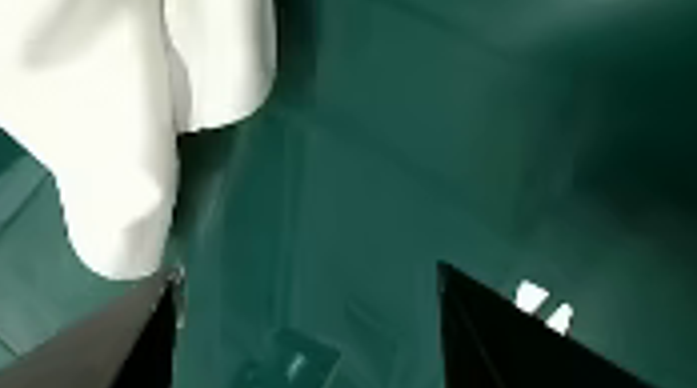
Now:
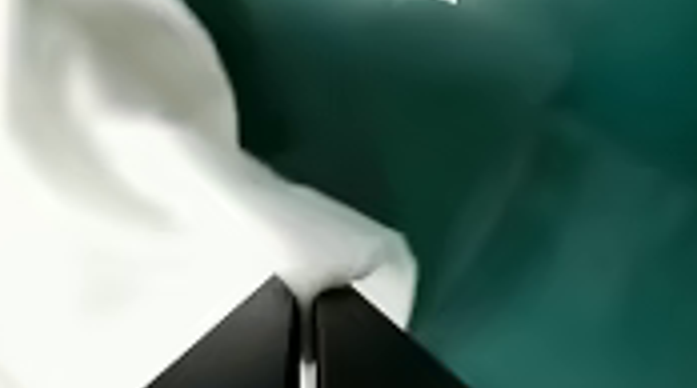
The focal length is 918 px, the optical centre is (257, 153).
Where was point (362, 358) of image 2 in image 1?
on the gripper
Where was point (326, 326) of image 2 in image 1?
on the gripper
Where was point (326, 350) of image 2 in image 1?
on the gripper
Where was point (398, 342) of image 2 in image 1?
on the gripper
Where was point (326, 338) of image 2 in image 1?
on the gripper
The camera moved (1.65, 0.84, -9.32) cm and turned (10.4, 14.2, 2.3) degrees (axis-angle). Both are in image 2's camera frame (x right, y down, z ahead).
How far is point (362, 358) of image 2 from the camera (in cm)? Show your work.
In image 1: it moves with the camera, so can't triangulate
Depth ≈ 12.4 cm
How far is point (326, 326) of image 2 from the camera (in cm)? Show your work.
In image 1: it moves with the camera, so can't triangulate
Depth ≈ 13.7 cm
